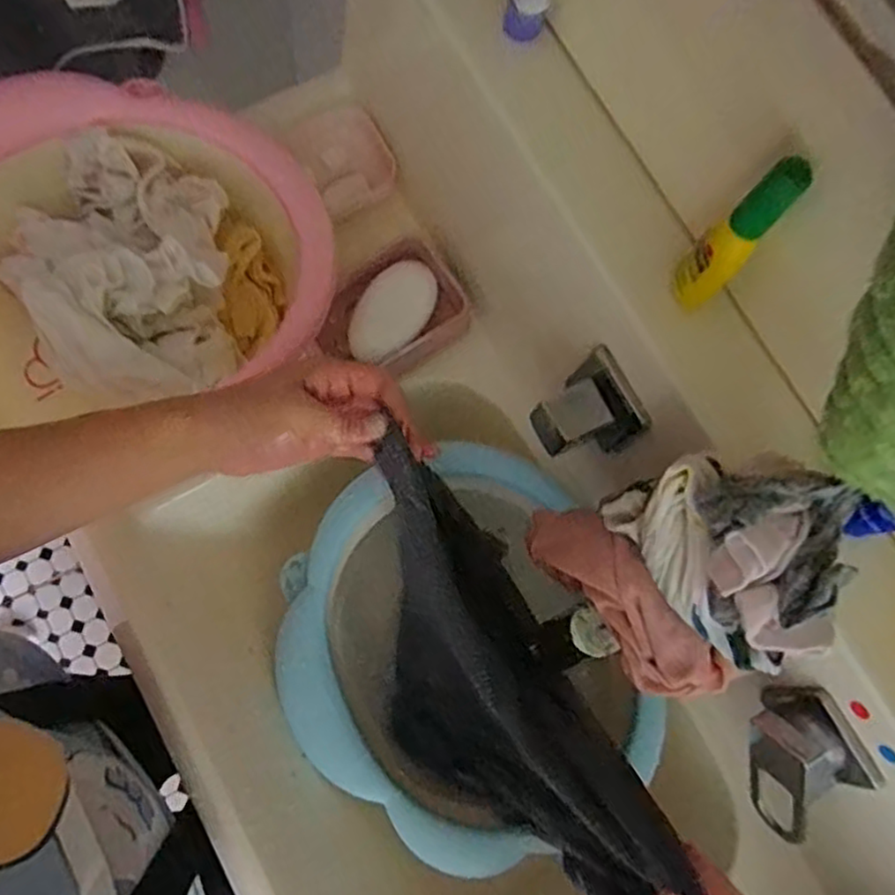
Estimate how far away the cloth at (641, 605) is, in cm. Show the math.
Endpoints: (548, 510), (698, 697)
Physical size ≈ 14.0 cm
Apparent size = sqrt((698 - 548)^2 + (697 - 510)^2) = 240 px
Focal length ≈ 700 px
Depth = focal length * physical size / apparent size = 700 * 14.0 / 240 = 40.8 cm
